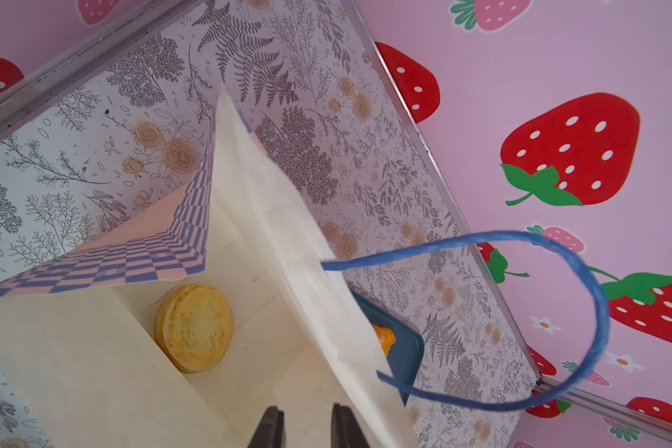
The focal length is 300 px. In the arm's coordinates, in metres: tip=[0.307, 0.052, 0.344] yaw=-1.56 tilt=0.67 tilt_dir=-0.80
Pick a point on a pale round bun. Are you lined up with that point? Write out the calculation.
Pale round bun: at (195, 315)
Going straight down, the gripper lands at: (186, 288)
Offset right in the picture ≈ 0.008 m
Offset up in the picture ≈ -0.027 m
Picture right, in the arm's axes = (cos(yaw), sin(yaw)) = (cos(-1.56), sin(-1.56)) = (0.011, -1.000)
Picture up, in the arm's axes = (-sin(yaw), cos(yaw)) = (1.000, 0.011)
Move = offset right · picture right + offset up · picture up = 0.008 · (0.011, -1.000) + (-0.027) · (1.000, 0.011) = (-0.027, -0.008) m
Target = tip + move = (0.307, 0.052) + (-0.027, -0.008) = (0.280, 0.044) m
Length of the move = √((-0.027)² + (-0.008)²) = 0.028 m
Lined up (within 0.02 m)? 0.028 ≥ 0.02, so no
